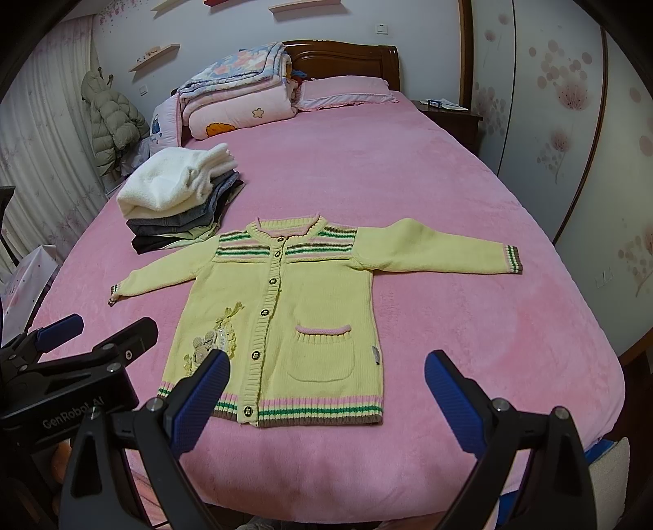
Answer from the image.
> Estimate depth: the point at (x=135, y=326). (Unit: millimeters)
Along the camera's viewing axis, the point at (x=135, y=326) is 115 mm out.
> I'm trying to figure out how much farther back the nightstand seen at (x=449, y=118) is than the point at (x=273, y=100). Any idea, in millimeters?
The difference in camera distance, the nightstand seen at (x=449, y=118) minus the point at (x=273, y=100), is 213 mm.
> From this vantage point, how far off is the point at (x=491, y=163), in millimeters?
Relative to the camera, the point at (x=491, y=163) sits at a depth of 1400 mm.
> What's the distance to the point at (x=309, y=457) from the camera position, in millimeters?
The point at (x=309, y=457) lies at roughly 231 mm from the camera.
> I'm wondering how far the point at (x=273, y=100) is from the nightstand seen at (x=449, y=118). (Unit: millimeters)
The real-world distance between the nightstand seen at (x=449, y=118) and the point at (x=273, y=100) is approximately 1127 mm.
